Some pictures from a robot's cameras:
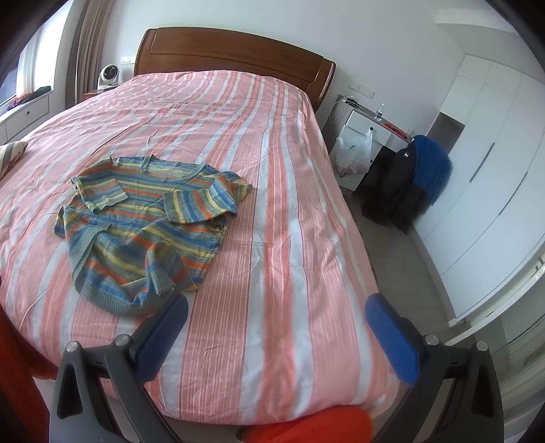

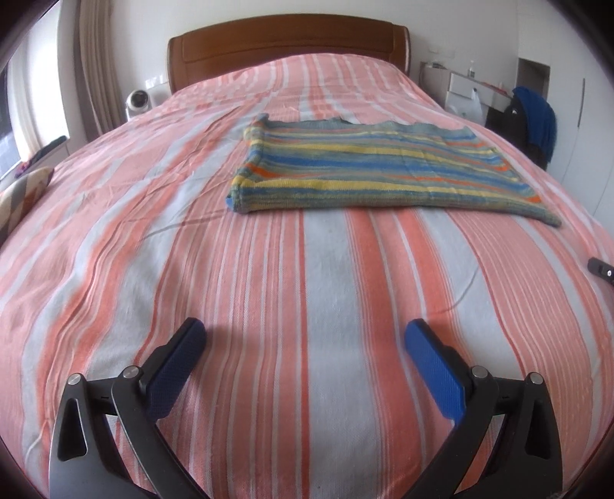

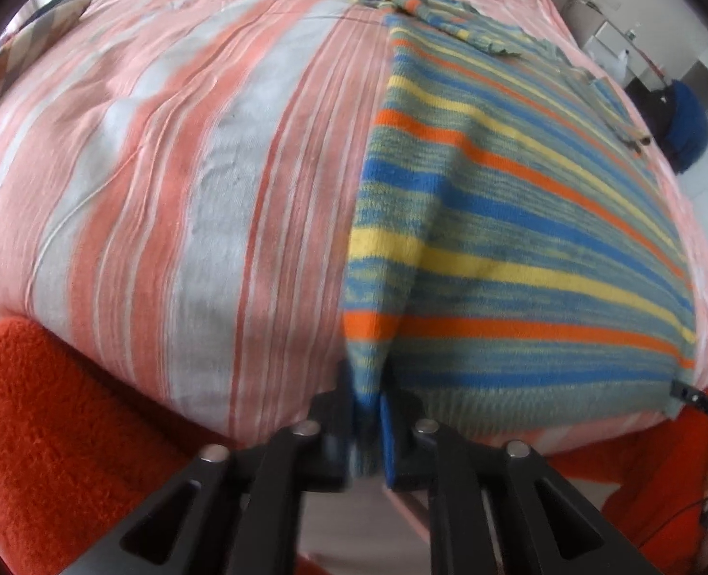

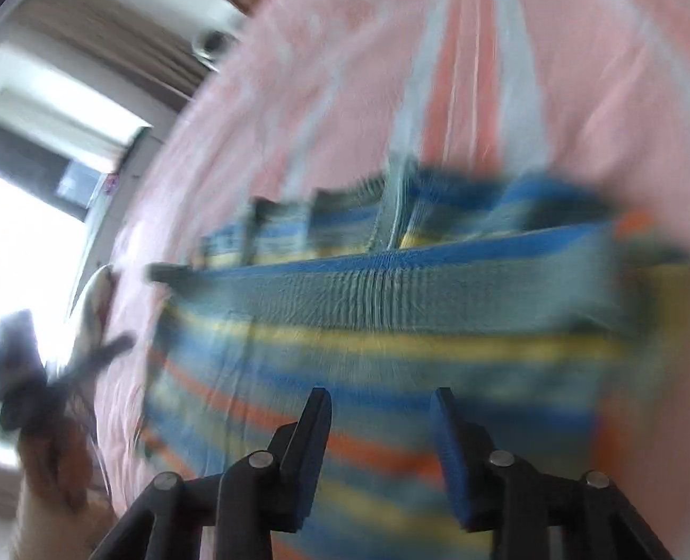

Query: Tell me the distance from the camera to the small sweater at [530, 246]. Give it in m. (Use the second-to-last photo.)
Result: 0.12
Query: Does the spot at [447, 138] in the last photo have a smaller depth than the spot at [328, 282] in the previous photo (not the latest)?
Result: No.
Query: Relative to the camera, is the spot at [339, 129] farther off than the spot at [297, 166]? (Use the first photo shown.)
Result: Yes.
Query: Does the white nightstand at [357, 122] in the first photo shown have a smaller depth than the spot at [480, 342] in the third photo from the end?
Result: No.
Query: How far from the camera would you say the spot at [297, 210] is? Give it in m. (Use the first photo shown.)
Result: 0.53
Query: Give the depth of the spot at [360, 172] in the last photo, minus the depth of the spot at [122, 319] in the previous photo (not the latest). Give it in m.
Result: 0.13
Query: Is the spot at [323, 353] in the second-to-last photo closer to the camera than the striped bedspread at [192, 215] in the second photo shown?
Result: Yes.
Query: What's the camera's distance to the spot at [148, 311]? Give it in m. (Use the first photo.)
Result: 0.24
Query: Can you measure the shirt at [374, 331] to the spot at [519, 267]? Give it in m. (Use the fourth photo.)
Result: 0.07
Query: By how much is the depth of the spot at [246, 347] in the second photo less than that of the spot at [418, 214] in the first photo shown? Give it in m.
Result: 1.78
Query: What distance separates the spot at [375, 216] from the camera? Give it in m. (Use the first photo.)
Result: 1.85
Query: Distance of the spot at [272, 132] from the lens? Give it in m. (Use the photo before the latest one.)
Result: 0.11
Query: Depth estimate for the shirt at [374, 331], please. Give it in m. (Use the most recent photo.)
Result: 0.15
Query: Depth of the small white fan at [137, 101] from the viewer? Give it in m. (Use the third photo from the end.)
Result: 1.33
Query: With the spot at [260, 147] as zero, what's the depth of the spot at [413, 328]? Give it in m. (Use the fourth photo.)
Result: -0.21
